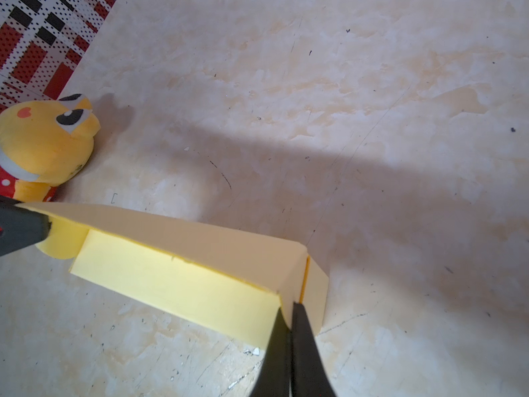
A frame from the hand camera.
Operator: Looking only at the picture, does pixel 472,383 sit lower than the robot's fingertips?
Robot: yes
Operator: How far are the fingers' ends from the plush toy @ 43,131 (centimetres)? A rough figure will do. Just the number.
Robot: 35
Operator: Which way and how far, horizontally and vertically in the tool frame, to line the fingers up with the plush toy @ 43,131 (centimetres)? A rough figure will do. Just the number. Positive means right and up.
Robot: -28, 3
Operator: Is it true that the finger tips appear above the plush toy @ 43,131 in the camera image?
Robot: no
